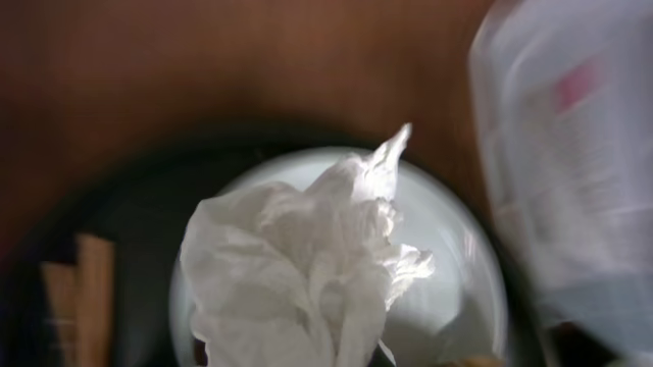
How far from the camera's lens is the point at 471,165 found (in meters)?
0.233

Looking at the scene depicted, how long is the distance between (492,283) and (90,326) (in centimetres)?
28.5

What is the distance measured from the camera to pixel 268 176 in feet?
0.747

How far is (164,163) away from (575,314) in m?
0.298

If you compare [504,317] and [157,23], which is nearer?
[504,317]

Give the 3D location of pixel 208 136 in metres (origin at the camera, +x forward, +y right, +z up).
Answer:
(0.240, -0.083, 0.034)

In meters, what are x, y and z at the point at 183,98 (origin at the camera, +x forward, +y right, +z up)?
(0.250, -0.107, 0.064)

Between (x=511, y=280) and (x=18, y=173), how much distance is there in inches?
14.66

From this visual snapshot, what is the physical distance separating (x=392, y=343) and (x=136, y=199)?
209mm

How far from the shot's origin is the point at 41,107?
257mm

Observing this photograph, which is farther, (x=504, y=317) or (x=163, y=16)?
(x=163, y=16)

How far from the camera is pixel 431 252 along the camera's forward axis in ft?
0.735

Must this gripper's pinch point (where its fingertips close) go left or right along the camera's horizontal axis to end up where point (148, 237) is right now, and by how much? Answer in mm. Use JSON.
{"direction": "left", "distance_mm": 128}

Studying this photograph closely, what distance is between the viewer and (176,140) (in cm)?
24.6

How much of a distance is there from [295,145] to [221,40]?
0.335 ft

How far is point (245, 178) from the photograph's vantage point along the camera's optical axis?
23.1cm

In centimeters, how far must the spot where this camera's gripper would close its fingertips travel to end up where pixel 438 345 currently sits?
17.6

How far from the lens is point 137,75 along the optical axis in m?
0.253

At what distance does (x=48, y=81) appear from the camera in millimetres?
257

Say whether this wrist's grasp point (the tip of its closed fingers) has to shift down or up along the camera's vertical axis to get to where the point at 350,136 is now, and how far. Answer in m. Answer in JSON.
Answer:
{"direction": "up", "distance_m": 0.068}

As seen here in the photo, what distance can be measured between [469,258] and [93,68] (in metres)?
0.314

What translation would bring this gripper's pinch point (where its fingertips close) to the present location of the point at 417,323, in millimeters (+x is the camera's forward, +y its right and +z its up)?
(136, 66, -64)

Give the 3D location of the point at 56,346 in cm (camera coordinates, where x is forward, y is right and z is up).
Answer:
(23.7, -19.3, -11.8)

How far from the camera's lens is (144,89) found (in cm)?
25.3

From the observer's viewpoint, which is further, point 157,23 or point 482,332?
point 157,23
